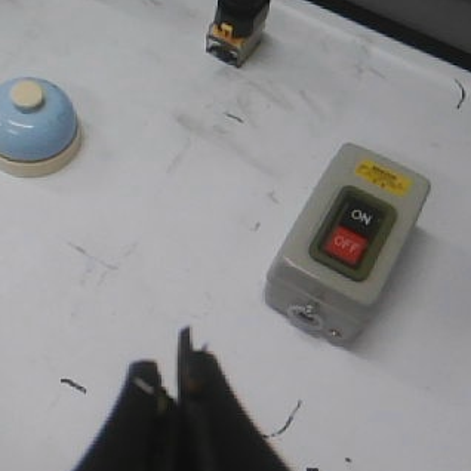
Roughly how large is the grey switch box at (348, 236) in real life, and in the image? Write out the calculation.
Actual size ≈ 10.8 cm
Edges: (302, 329), (388, 158)
Apparent size = √((388 - 302)² + (329 - 158)²) = 191 px
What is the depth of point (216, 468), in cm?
8.0
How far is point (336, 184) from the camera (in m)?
0.405
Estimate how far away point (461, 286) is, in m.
0.435
